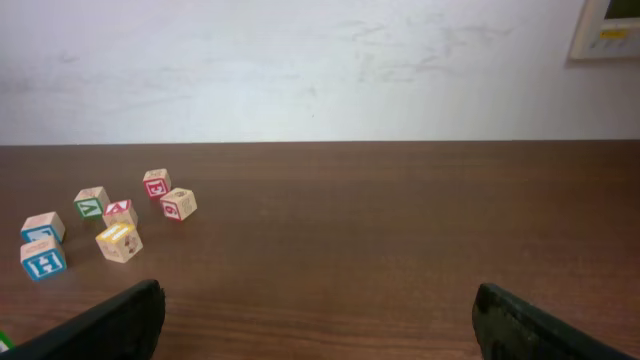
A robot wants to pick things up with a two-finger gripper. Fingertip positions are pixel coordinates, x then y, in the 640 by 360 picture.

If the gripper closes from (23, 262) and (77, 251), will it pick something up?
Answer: Yes

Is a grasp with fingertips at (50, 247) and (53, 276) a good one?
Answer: Yes

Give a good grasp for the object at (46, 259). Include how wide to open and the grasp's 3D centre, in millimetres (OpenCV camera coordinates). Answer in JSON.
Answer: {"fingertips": [[17, 274], [76, 252]], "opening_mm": 53, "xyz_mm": [-299, 94, 357]}

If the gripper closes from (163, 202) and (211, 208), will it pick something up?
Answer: Yes

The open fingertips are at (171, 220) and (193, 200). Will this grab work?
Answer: Yes

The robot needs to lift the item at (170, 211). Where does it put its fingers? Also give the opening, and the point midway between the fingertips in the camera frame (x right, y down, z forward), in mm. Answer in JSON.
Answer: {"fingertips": [[157, 216], [203, 202]], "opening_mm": 61, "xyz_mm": [-183, 42, 437]}

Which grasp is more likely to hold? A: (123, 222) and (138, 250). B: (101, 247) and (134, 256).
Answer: B

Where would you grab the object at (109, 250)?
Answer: [[97, 268], [146, 229]]

